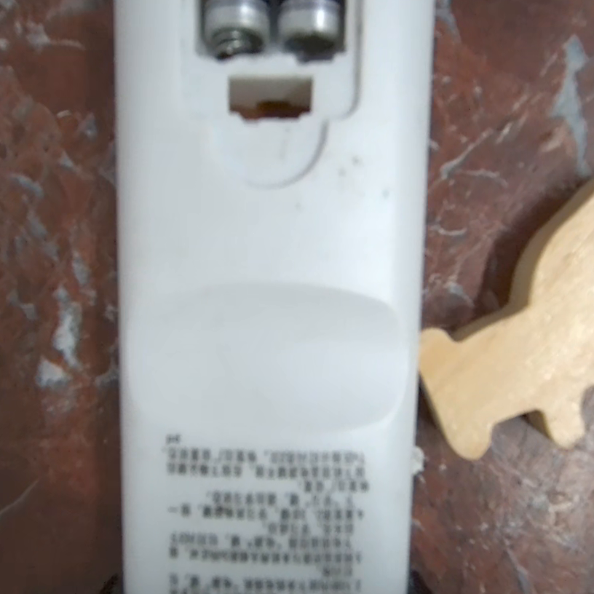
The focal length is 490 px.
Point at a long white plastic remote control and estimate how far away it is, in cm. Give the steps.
Pixel: (268, 146)
Edges: (120, 323), (418, 323)
Size in pixels = 418 - 120 = 298 px
Real size ~ 4.5 cm
Distance from the camera = focal length * real size / size in pixels = 490 * 4.5 / 298 = 7.4 cm
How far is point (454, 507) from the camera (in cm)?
9.4
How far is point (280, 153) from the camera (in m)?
0.07
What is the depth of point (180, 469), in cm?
7.6
